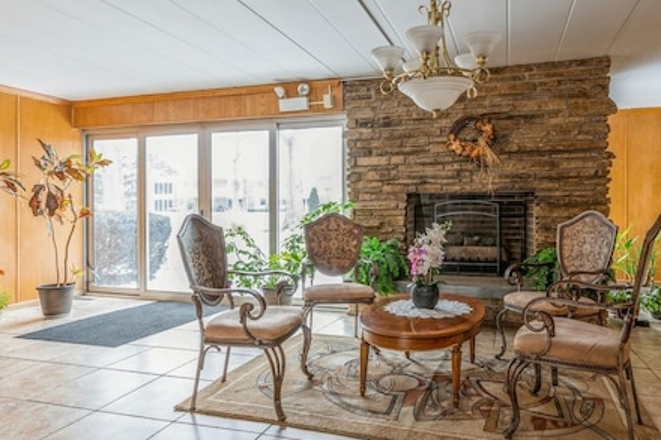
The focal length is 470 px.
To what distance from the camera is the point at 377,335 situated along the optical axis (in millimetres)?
2615

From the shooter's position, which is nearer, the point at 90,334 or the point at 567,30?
the point at 567,30

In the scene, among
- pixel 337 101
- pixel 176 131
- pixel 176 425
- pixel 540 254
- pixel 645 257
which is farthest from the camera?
pixel 176 131

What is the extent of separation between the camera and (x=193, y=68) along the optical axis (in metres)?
4.72

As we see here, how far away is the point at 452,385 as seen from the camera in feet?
8.84

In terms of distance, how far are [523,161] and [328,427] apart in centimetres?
311

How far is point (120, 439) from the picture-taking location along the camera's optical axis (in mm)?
2481

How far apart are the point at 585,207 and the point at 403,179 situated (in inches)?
68.7

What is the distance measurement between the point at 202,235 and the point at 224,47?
1.76 meters

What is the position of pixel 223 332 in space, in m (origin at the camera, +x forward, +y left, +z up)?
(2.77, 0.60, -0.64)

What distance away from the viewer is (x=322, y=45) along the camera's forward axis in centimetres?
395

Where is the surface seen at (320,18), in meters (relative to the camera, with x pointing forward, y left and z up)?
(3.37, 0.06, 1.44)

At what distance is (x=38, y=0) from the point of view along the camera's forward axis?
3.19 m

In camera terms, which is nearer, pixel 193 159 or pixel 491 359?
pixel 491 359

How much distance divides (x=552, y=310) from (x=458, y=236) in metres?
1.80

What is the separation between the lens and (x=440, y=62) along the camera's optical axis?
4239 mm

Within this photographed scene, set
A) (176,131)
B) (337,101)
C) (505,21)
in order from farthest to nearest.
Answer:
(176,131)
(337,101)
(505,21)

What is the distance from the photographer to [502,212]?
15.7ft

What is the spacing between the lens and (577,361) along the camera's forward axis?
2215 millimetres

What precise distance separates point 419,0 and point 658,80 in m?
3.44

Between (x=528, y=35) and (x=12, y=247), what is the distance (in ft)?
18.9

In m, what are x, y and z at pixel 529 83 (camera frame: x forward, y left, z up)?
(4.32, -1.89, 1.29)

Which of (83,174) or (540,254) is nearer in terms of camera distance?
(540,254)
